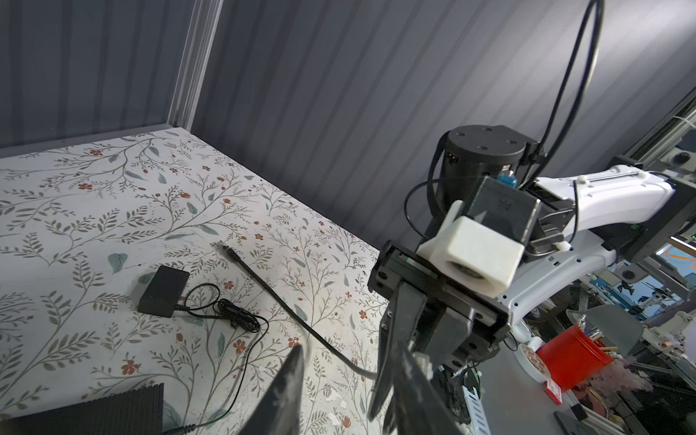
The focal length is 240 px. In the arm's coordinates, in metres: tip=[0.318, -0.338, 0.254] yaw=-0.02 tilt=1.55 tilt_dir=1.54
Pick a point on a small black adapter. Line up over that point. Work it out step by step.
Small black adapter: pixel (158, 302)
Where the gripper would land: below the picture
Offset right in the picture ≈ -0.132 m
Offset up in the picture ≈ 0.147 m
Picture right, in the arm's axes = (cos(yaw), sin(yaw)) = (cos(-0.02), sin(-0.02)) = (1.000, -0.020)
Picture up, in the arm's axes = (-sin(yaw), cos(yaw)) = (0.020, 1.000)
Move = offset right · picture right + offset up · picture up = -0.132 · (1.000, -0.020) + 0.147 · (0.020, 1.000) = (-0.129, 0.150) m
Target = tip + move = (0.318, -0.338) + (-0.129, 0.150) = (0.189, -0.188) m
Distance to move = √((-0.129)² + 0.150²) = 0.198 m
Lined up before the move (within 0.02 m)? 0.198 ≥ 0.02, so no
